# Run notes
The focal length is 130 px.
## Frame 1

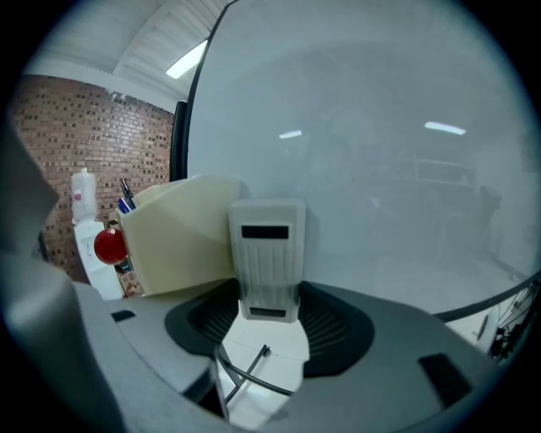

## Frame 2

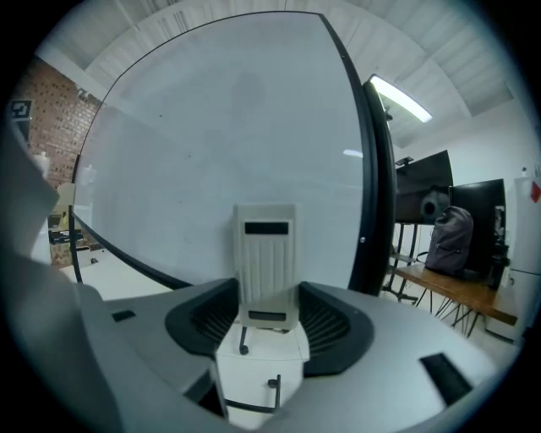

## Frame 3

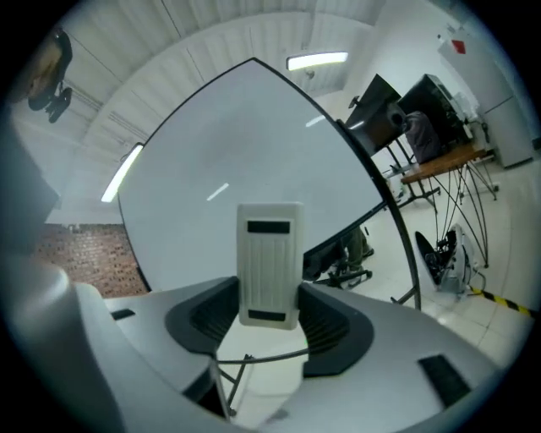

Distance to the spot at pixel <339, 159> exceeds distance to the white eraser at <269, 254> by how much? ~285 millimetres.
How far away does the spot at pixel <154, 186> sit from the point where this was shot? ~510 millimetres.
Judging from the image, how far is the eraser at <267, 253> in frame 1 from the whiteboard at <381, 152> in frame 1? ~120 millimetres.
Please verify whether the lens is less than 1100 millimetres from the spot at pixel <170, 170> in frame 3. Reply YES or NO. YES.
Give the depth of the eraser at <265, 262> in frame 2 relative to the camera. ~90 millimetres.
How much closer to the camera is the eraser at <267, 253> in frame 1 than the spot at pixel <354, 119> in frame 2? 37 millimetres.
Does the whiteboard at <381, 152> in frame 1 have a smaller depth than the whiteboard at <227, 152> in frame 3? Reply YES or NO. YES.
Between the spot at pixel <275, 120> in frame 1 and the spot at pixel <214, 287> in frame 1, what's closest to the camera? The spot at pixel <214, 287> in frame 1.
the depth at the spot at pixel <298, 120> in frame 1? ~100 millimetres.
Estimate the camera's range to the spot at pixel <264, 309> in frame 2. ~90 millimetres.
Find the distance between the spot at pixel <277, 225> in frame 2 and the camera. ~91 millimetres.
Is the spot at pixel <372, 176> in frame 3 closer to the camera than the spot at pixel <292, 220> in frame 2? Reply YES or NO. NO.
